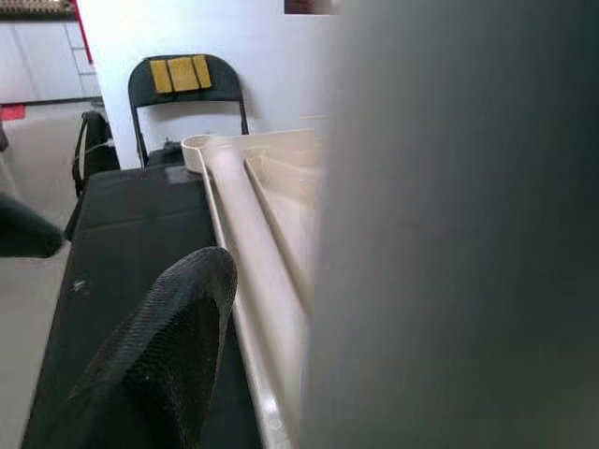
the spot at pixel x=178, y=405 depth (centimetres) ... 6
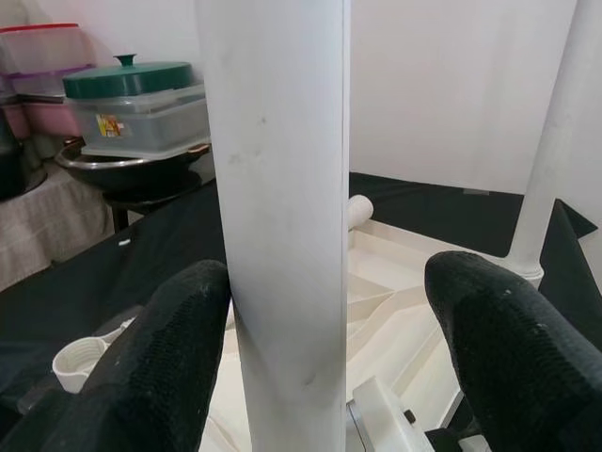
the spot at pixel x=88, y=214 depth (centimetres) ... 87
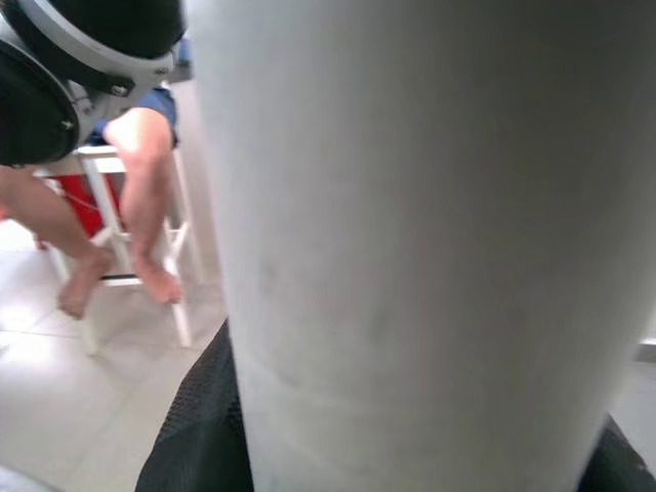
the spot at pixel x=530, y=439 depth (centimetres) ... 6
